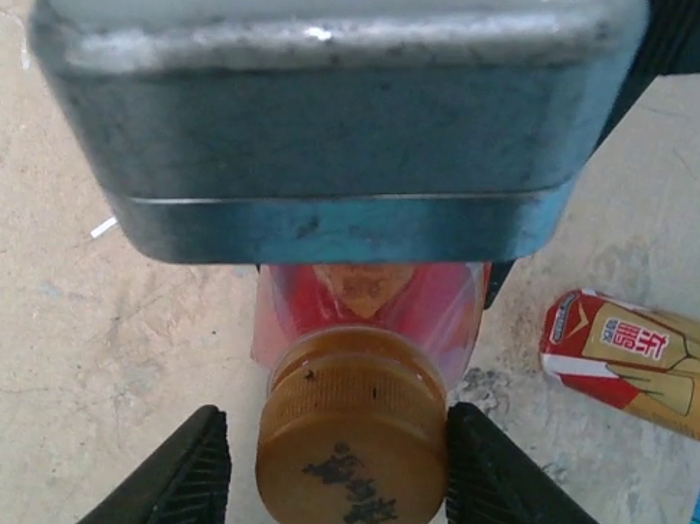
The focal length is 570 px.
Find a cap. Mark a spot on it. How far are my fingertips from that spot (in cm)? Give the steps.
Where the fingertips would meet: pixel (334, 432), depth ≈ 9.6 cm
Cap: pixel (352, 448), depth ≈ 8.3 cm
Forward = object depth - fingertip depth = 8.3 - 9.6 = -1.3 cm
Right of the fingertips ≈ 0.2 cm
Down from the fingertips ≈ -0.2 cm
Straight-line distance = √(forward² + right² + down²) = √((-1.3)² + 0.2² + (-0.2)²) = 1.3 cm
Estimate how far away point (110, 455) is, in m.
0.265
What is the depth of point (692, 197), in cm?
44.5
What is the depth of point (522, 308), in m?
0.376
